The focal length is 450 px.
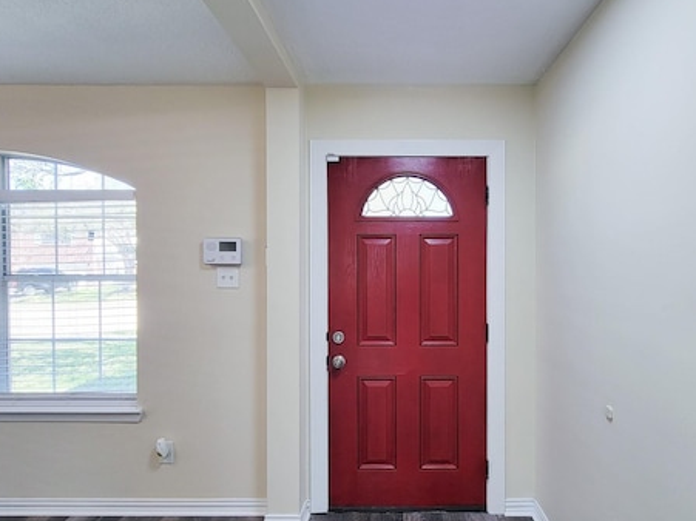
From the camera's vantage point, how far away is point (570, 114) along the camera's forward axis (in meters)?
1.99

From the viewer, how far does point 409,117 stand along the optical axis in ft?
8.25

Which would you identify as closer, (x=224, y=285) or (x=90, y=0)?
(x=90, y=0)

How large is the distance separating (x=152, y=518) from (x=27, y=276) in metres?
1.55

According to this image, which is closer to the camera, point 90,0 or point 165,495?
point 90,0

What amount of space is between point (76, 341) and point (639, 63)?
2.97 metres

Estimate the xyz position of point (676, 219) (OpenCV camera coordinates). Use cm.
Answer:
(91, -11, 120)

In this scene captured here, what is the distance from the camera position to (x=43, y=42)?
2211mm

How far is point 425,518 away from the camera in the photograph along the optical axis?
231 cm

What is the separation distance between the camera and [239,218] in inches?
100

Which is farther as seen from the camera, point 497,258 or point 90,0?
point 497,258

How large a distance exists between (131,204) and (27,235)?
653 mm

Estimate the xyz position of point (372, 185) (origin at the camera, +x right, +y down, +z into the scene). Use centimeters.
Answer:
(15, -40, 254)

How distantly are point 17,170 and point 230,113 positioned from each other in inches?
50.7

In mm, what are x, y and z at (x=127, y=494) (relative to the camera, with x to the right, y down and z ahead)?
(-1238, 1326, 2490)

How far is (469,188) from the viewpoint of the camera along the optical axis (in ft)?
8.20

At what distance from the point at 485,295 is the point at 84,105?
8.05 ft

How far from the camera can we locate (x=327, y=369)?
2.48m

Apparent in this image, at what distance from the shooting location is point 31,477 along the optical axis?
2531 millimetres

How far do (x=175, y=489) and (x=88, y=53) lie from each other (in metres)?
2.28

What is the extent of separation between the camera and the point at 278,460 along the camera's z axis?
2278mm
